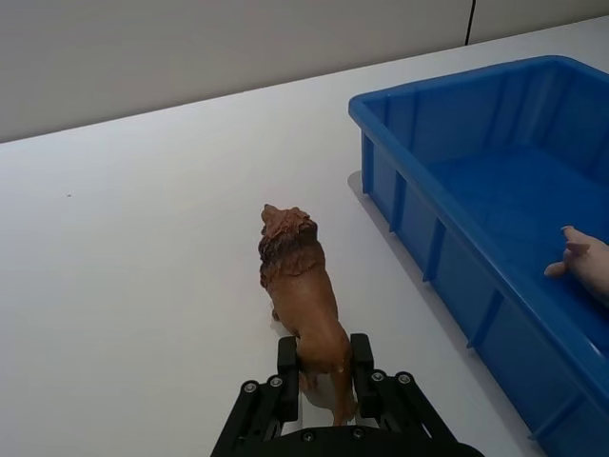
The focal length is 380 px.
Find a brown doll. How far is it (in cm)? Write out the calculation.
Location: (295, 278)
Opposite edges: (281, 321), (336, 305)
Apparent size = sqrt((336 - 281)**2 + (321 - 305)**2) = 57 px
Real size ~ 2.5 cm
Depth = focal length * real size / apparent size = 380 * 2.5 / 57 = 16.7 cm
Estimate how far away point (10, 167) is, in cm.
34.0
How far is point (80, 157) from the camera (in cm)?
34.7
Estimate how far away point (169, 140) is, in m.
0.363
